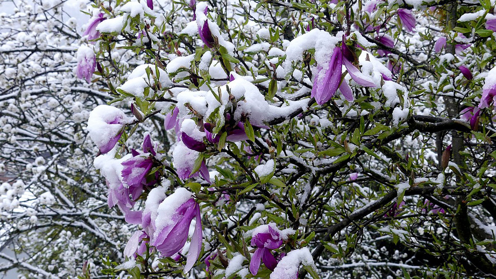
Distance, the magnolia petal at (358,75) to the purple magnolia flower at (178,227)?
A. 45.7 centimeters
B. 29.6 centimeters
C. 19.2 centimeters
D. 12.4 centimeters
B
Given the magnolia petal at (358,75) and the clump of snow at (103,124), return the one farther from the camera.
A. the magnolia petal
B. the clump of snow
B
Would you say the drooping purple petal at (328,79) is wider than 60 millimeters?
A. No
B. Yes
A
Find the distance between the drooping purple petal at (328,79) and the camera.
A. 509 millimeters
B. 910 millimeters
A
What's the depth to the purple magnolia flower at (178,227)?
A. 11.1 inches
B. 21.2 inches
B
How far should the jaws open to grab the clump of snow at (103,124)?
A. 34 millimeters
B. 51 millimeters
B
